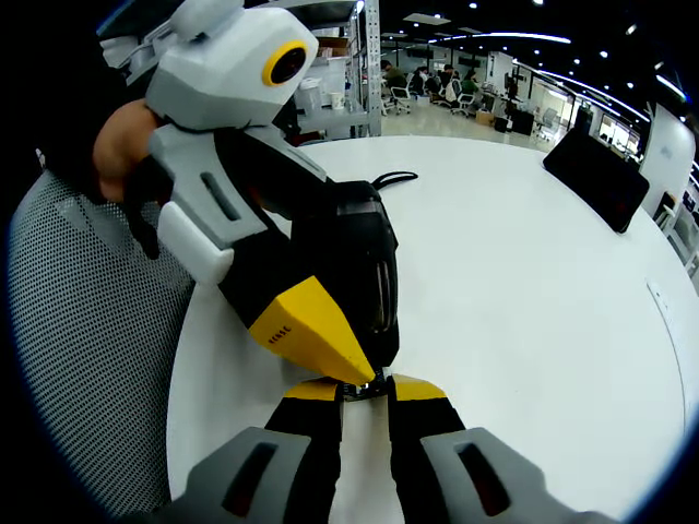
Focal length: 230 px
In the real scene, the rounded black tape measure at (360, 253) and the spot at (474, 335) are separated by 10 centimeters, point to point.
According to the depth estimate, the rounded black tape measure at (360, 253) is 9 centimeters from the camera.
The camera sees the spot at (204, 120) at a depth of 7 centimeters.
